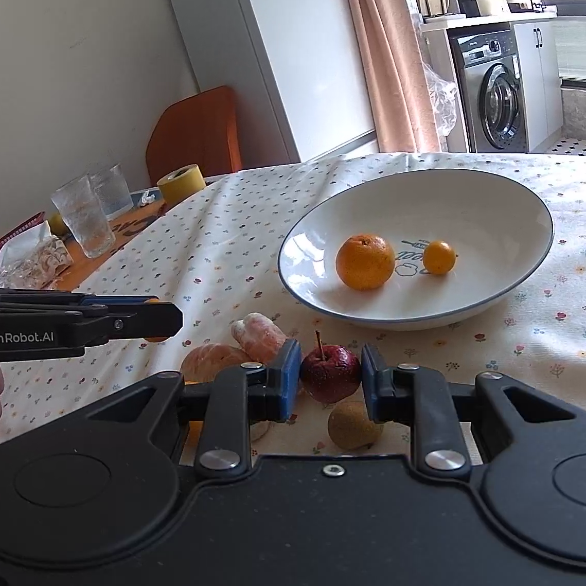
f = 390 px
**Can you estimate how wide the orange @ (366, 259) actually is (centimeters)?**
Something like 4.2 centimeters.

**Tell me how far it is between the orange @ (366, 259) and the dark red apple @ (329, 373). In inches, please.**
Around 6.0 inches, point to point.

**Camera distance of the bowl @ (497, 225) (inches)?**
It's about 11.3 inches away.

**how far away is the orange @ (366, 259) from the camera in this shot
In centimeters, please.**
Its depth is about 26.7 centimeters.

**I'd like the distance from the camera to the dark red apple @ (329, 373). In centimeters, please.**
About 12.0 centimeters.

